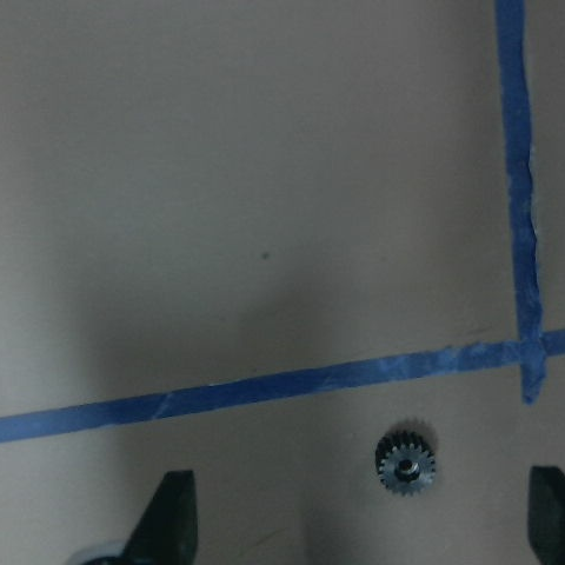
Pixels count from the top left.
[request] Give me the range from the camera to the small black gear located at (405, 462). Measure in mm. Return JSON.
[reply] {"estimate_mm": 205}
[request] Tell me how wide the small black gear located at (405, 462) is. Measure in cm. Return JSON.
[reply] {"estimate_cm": 2.2}
